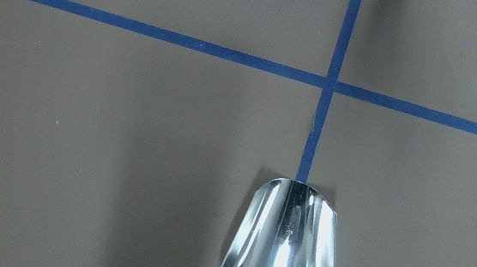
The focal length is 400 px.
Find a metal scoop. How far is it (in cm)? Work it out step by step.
Location: (280, 258)
Edges: (233, 239), (334, 242)
Size in pixels = √((334 - 233)² + (242 - 239)²) = 101 px
True size ≈ 8.2 cm
Depth = focal length × true size / size in pixels = 400 × 8.2 / 101 = 32.5 cm
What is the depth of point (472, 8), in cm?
35.1
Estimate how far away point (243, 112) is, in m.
0.348
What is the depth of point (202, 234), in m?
0.344
